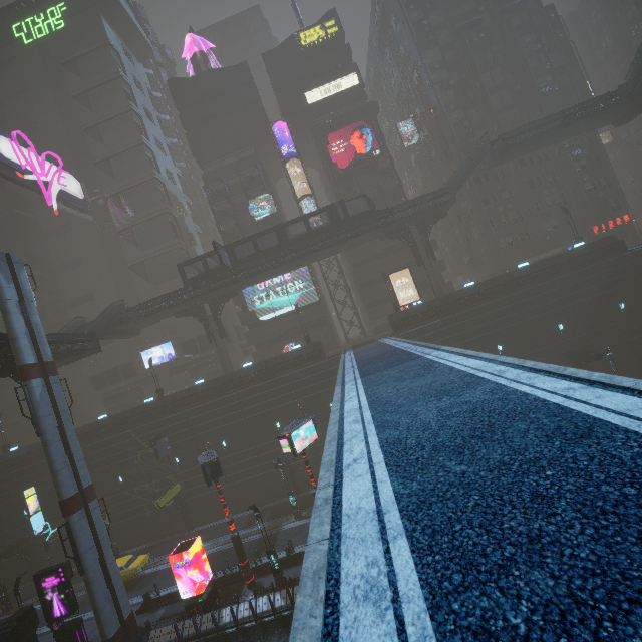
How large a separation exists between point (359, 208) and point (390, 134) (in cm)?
3194

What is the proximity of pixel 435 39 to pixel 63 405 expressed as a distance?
58548mm

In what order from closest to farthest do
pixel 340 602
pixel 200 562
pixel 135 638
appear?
1. pixel 340 602
2. pixel 135 638
3. pixel 200 562

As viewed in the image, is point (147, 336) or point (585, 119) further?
point (147, 336)

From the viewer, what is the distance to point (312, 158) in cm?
5834

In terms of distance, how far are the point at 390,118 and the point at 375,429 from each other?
69.6 m

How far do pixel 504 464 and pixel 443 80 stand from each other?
5297cm

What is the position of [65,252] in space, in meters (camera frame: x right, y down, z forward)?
(-41.46, -11.16, 52.12)

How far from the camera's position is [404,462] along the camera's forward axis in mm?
4754

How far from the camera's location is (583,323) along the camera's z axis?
103 ft

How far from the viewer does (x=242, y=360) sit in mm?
50875

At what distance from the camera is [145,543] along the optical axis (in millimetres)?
34438

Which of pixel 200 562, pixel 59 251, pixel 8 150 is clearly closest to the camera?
pixel 200 562

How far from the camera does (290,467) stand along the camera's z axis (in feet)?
107

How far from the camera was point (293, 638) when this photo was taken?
2518mm

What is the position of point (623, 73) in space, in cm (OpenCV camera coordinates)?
(6083, -4973, 6456)

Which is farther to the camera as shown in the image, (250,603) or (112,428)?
(112,428)

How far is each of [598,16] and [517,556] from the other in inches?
4039

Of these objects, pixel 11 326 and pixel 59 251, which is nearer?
pixel 11 326

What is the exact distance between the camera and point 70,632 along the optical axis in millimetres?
20688

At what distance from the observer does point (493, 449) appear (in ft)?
13.9

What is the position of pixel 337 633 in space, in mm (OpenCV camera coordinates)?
(128, 2416, 2482)

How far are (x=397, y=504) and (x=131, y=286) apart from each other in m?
57.1
